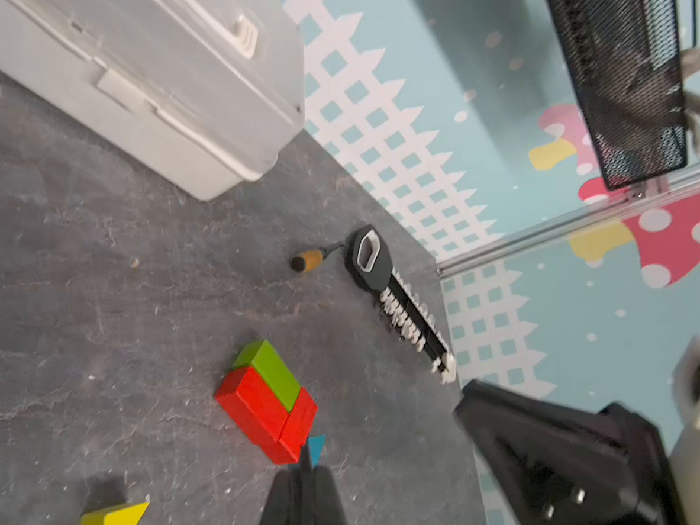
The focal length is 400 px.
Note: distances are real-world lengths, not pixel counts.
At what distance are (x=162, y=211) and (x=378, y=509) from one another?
1.295 ft

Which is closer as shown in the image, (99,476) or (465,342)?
(99,476)

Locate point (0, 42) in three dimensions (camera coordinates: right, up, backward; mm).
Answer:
(-229, 136, -234)

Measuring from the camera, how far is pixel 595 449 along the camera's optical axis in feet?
0.725

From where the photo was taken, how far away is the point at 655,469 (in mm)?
230

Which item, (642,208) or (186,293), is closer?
(186,293)

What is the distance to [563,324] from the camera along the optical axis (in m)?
0.882

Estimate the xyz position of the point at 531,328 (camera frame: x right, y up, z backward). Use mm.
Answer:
(379, -133, -910)

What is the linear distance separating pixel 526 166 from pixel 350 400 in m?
0.563

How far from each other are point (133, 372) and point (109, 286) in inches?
2.47

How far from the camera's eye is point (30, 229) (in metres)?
0.240

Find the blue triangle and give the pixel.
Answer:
(317,447)

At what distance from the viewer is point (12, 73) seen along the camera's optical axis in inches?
9.93

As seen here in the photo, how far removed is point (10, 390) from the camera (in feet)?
0.670

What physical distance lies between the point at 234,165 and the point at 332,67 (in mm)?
328

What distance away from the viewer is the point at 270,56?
1.057 feet

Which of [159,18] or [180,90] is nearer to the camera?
[159,18]

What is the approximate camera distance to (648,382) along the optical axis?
771 mm
